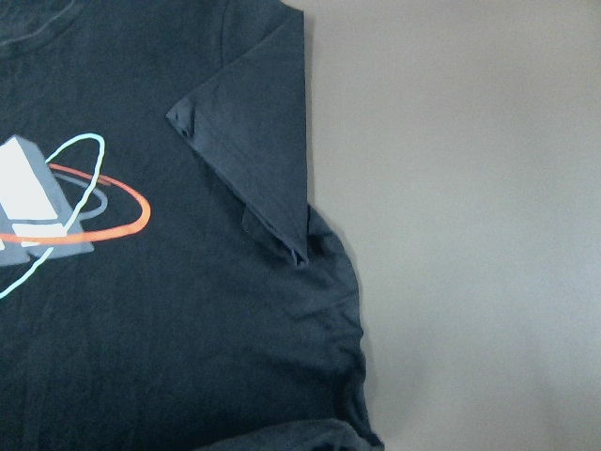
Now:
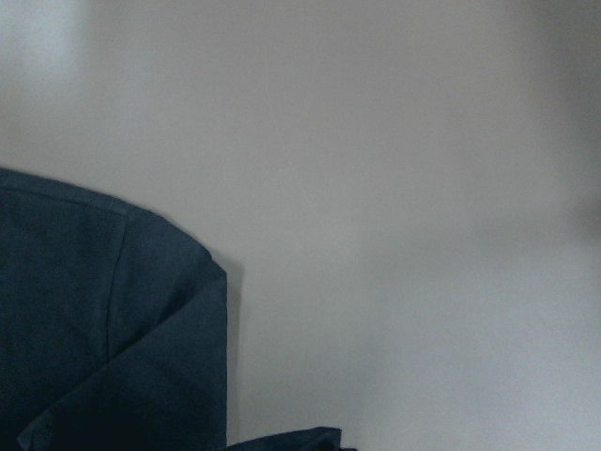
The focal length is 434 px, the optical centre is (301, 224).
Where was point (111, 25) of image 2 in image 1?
out of view
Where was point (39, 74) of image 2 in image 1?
out of view
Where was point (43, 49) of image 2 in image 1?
out of view
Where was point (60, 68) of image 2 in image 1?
out of view
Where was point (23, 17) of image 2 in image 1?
out of view
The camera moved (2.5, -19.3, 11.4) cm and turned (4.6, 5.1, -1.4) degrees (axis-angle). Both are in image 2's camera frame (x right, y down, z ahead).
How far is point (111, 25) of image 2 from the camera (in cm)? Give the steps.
Same point in image 1: out of view, so can't triangulate
Depth by eye ≈ 39.2 cm
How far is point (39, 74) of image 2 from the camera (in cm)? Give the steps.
Same point in image 1: out of view, so can't triangulate
Depth by eye ≈ 36.6 cm
